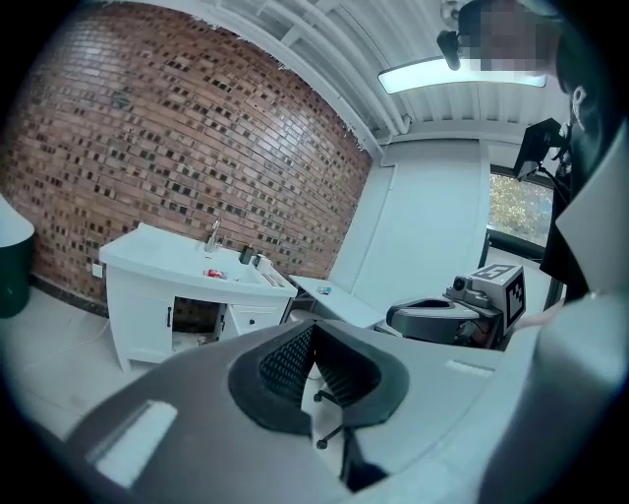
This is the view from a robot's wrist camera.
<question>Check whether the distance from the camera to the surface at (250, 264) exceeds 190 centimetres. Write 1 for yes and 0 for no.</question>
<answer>0</answer>
